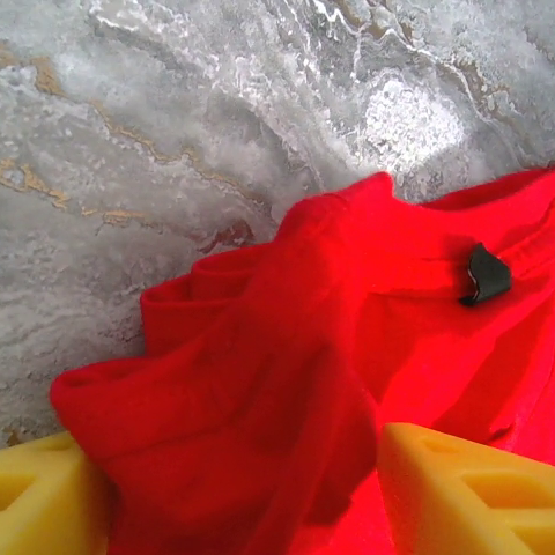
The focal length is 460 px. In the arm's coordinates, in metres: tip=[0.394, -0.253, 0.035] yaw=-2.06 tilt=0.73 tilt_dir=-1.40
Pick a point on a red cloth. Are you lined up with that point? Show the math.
Red cloth: pixel (304, 340)
Going straight down, the gripper lands at: (249, 448)
Gap right in the picture ≈ 0.001 m
Gap up in the picture ≈ 0.024 m
Picture right, in the arm's axes = (cos(yaw), sin(yaw)) = (cos(-2.06), sin(-2.06)) = (-0.470, -0.883)
Picture up, in the arm's axes = (-sin(yaw), cos(yaw)) = (0.883, -0.470)
Move = gap right × picture right + gap up × picture up = 0.001 × (-0.470, -0.883) + 0.024 × (0.883, -0.470) = (0.021, -0.012) m
New position = tip + move = (0.394, -0.253) + (0.021, -0.012) = (0.415, -0.265) m
Length of the move = √(0.021² + (-0.012)²) = 0.024 m
Lined up (within 0.02 m)? 0.024 ≥ 0.02, so no
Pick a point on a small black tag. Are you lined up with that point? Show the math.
Small black tag: pixel (489, 274)
Going straight down, the gripper lands at: (249, 448)
Gap right in the picture ≈ 0.071 m
Gap up in the picture ≈ 0.035 m
Picture right, in the arm's axes = (cos(yaw), sin(yaw)) = (cos(-2.06), sin(-2.06)) = (-0.470, -0.883)
Picture up, in the arm's axes = (-sin(yaw), cos(yaw)) = (0.883, -0.470)
Move = gap right × picture right + gap up × picture up = 0.071 × (-0.470, -0.883) + 0.035 × (0.883, -0.470) = (-0.002, -0.079) m
New position = tip + move = (0.394, -0.253) + (-0.002, -0.079) = (0.392, -0.332) m
Length of the move = √((-0.002)² + (-0.079)²) = 0.079 m
Lined up (within 0.02 m)? 0.079 ≥ 0.02, so no
